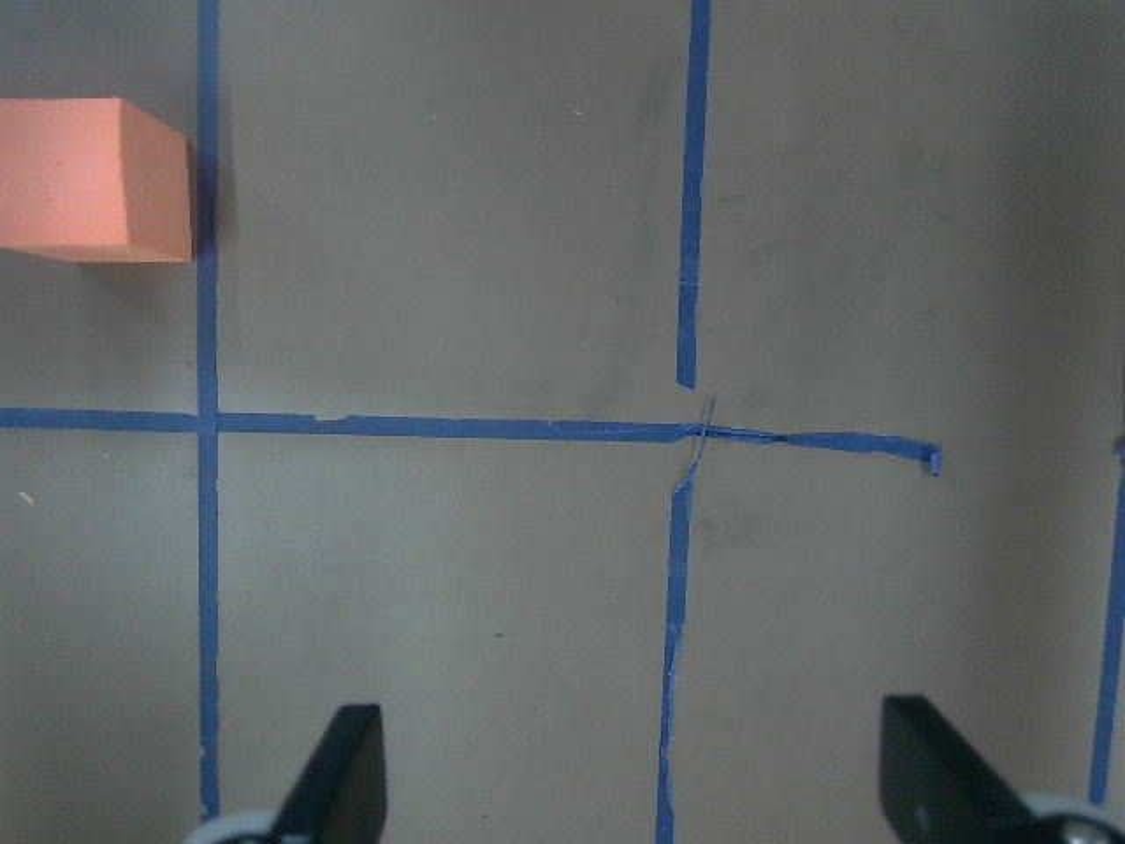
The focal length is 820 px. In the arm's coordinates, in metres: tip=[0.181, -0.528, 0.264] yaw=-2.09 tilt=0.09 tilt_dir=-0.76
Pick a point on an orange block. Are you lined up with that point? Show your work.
Orange block: pixel (92, 167)
Spot straight below the gripper: (580, 521)
Offset right in the picture ~ -0.210 m
Offset up in the picture ~ 0.167 m
Picture right, in the arm's axes = (cos(yaw), sin(yaw)) = (cos(-2.09), sin(-2.09)) = (-0.496, -0.868)
Picture up, in the arm's axes = (-sin(yaw), cos(yaw)) = (0.868, -0.496)
Move = offset right * picture right + offset up * picture up = -0.210 * (-0.496, -0.868) + 0.167 * (0.868, -0.496) = (0.249, 0.099) m
Target = tip + move = (0.181, -0.528) + (0.249, 0.099) = (0.430, -0.429) m
Distance to move = sqrt(0.249**2 + 0.099**2) = 0.268 m
Lined up (within 0.02 m)? 0.268 >= 0.02, so no
